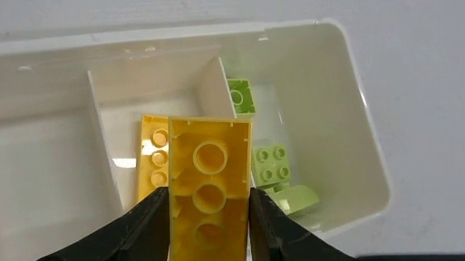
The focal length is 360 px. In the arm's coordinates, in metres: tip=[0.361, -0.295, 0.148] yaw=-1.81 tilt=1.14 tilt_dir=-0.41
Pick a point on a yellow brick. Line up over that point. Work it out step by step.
Yellow brick: at (208, 198)
Spot straight below the gripper: (215, 195)
Error right in the image ~ -0.008 m
Error up in the image ~ -0.003 m
Image right, in the arm's axes = (cos(yaw), sin(yaw)) = (cos(-1.81), sin(-1.81)) = (-0.237, -0.972)
Image up, in the arm's axes = (-sin(yaw), cos(yaw)) = (0.972, -0.237)
Move = error right * image right + error up * image up = -0.008 * (-0.237, -0.972) + (-0.003) * (0.972, -0.237) = (-0.001, 0.008) m
Goal = tip + move = (0.361, -0.295) + (-0.001, 0.008) = (0.360, -0.287) m
Distance to move = sqrt((-0.001)**2 + 0.008**2) = 0.008 m
Lined up before moving (within 0.02 m)? 0.008 < 0.02, so yes
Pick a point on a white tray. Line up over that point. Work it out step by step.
White tray: at (363, 161)
Spot straight below the gripper: (215, 195)
Error right in the image ~ 0.130 m
Error up in the image ~ 0.035 m
Image right, in the arm's axes = (cos(yaw), sin(yaw)) = (cos(-1.81), sin(-1.81)) = (-0.237, -0.972)
Image up, in the arm's axes = (-sin(yaw), cos(yaw)) = (0.972, -0.237)
Move = error right * image right + error up * image up = 0.130 * (-0.237, -0.972) + 0.035 * (0.972, -0.237) = (0.003, -0.135) m
Goal = tip + move = (0.361, -0.295) + (0.003, -0.135) = (0.364, -0.430) m
Distance to move = sqrt(0.003**2 + (-0.135)**2) = 0.135 m
Lined up before moving (within 0.02 m)? 0.135 >= 0.02, so no
